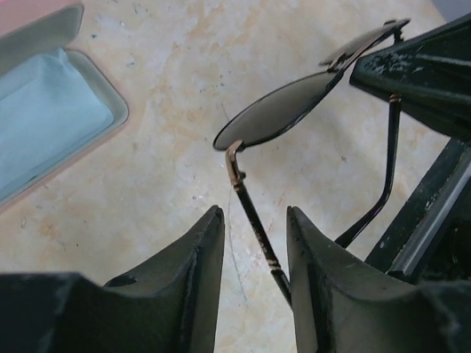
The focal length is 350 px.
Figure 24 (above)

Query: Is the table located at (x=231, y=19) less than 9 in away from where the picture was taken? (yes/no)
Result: no
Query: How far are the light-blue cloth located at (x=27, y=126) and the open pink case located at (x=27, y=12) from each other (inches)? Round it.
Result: 3 in
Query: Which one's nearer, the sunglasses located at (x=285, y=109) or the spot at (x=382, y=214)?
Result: the sunglasses located at (x=285, y=109)
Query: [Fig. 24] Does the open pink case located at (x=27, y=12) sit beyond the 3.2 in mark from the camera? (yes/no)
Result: yes
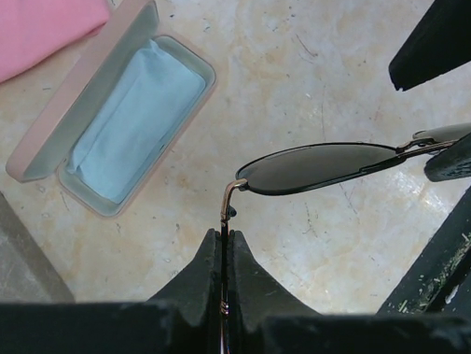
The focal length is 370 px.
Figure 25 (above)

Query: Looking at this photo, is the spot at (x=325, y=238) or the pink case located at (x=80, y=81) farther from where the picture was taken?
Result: the spot at (x=325, y=238)
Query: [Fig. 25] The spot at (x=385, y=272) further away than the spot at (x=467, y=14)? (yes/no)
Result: yes
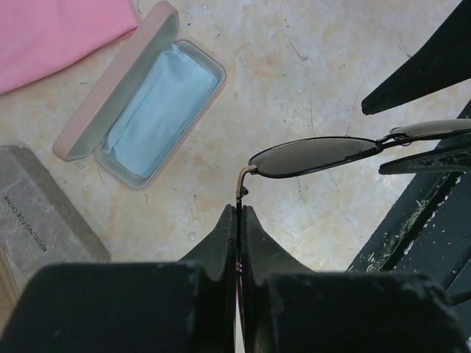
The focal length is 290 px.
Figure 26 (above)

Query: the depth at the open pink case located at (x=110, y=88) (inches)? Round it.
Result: 9 in
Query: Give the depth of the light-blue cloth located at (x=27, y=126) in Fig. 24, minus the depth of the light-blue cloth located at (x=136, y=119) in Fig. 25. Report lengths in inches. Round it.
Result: -3 in
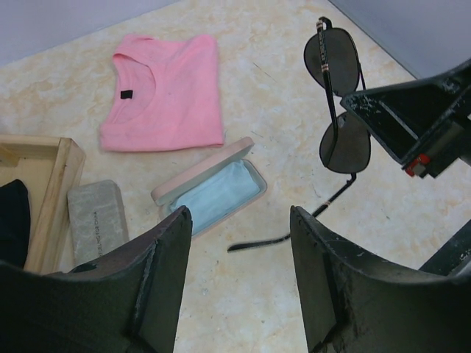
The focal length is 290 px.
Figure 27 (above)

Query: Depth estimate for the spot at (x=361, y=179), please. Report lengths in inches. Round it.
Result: 20 in
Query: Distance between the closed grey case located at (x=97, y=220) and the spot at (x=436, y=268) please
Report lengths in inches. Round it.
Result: 20 in
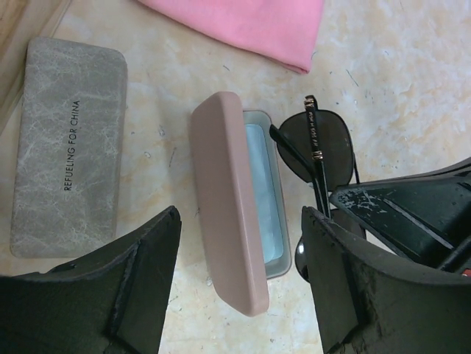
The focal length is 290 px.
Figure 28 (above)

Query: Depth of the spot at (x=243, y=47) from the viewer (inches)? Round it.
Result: 11 in
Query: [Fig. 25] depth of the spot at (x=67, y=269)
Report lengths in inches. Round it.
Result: 13 in
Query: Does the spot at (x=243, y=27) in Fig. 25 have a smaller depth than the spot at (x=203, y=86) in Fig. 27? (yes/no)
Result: yes
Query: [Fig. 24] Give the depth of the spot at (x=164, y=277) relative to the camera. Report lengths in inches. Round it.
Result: 3 in
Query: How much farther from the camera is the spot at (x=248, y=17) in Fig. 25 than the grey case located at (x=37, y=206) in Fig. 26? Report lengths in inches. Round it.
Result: 2 in
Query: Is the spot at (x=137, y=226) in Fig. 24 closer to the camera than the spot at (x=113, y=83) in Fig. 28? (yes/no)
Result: no
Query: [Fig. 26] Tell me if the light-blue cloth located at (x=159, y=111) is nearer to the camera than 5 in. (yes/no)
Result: no
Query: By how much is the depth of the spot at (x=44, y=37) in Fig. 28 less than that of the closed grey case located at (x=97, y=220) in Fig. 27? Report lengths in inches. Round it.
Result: 7 in
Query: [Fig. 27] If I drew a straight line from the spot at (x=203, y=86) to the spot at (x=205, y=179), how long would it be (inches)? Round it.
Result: 7 in
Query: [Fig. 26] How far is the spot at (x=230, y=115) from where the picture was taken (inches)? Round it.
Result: 13 in
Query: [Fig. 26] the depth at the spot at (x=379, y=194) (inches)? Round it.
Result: 13 in
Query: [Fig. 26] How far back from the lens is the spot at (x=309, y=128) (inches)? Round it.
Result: 13 in
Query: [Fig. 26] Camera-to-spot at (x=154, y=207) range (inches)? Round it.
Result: 13 in
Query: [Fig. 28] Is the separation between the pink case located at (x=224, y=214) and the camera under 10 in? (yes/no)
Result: yes
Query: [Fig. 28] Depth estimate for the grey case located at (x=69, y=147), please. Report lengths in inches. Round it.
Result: 8 in
